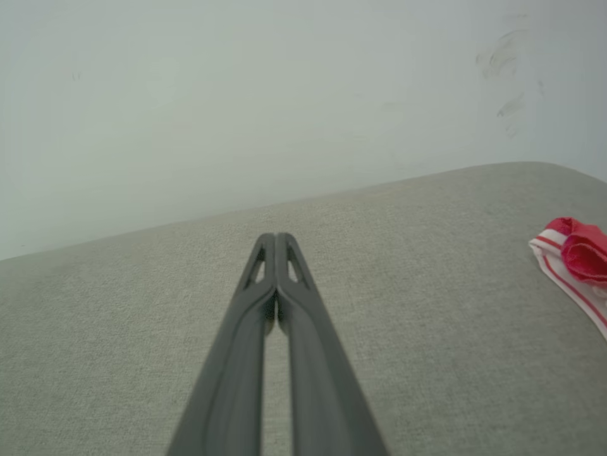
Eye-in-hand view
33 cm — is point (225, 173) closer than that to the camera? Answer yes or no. no
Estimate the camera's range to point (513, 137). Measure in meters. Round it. Maybe 0.60 m.
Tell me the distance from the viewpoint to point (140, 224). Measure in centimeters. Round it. About 67 cm from the camera.
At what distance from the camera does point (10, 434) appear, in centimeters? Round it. I'd say 20 cm.
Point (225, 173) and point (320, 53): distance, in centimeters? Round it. About 28 cm apart.
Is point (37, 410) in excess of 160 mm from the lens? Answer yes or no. yes
